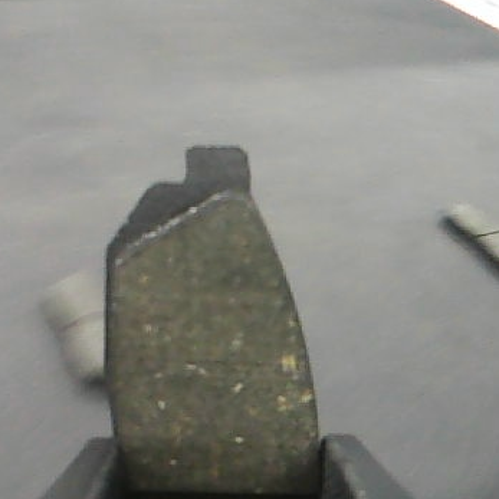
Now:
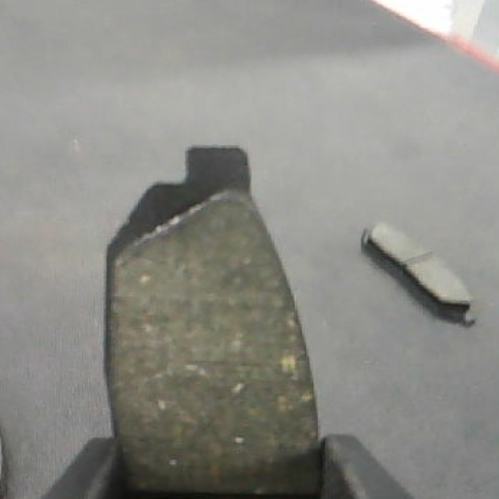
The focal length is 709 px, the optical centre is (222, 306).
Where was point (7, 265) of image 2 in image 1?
hidden
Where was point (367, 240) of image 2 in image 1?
[445, 218]
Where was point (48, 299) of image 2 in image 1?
hidden
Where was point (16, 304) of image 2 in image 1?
hidden
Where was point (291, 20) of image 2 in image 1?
[389, 35]
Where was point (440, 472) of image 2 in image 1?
[497, 400]
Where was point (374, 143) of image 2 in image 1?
[460, 138]
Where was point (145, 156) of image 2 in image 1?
[250, 143]
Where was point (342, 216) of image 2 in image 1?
[425, 197]
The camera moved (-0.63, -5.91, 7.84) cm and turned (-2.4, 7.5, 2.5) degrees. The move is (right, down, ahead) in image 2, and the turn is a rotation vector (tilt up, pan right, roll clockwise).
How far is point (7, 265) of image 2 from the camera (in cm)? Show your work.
Same point in image 1: hidden, so can't triangulate
Depth: about 47.4 cm
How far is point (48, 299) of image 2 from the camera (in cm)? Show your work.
Same point in image 1: hidden, so can't triangulate
Depth: about 45.5 cm
